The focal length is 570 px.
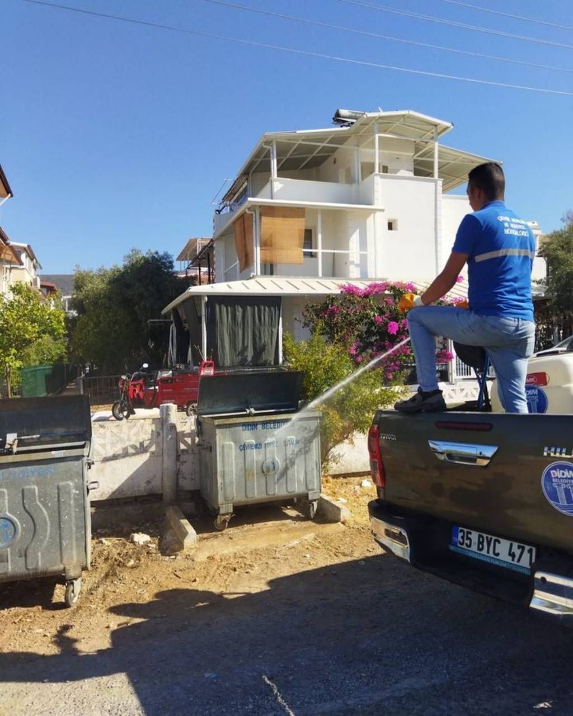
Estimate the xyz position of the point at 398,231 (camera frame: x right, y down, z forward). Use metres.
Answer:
(3.94, -4.44, 19.89)

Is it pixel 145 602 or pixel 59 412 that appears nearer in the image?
pixel 145 602

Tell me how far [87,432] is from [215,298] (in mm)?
10915

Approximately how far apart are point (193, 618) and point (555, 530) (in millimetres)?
2598

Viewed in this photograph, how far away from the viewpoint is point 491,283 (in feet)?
10.8

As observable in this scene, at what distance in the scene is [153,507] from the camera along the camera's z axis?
6484 millimetres

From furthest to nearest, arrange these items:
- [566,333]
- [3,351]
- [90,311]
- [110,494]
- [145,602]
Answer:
[90,311] → [566,333] → [3,351] → [110,494] → [145,602]

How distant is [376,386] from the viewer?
24.7 feet

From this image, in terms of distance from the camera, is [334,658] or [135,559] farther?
[135,559]

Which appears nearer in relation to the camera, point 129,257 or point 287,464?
point 287,464

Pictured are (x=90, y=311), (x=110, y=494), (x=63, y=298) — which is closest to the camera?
(x=110, y=494)

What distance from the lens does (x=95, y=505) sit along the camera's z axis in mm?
6332

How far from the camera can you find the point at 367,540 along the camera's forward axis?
5539 mm

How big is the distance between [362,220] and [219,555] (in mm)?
16129

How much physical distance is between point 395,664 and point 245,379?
145 inches

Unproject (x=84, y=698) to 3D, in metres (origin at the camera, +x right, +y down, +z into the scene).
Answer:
(-1.05, 1.78, 2.95)

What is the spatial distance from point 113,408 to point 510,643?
12105mm

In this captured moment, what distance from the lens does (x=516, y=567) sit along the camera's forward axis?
2822mm

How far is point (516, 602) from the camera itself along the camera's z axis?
8.84ft

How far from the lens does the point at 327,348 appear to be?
7902 millimetres

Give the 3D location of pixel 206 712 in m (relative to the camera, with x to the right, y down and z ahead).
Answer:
(-0.39, 1.74, 2.77)

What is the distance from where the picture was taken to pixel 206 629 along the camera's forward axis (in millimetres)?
3764

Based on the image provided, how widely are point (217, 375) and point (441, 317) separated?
3.35 m
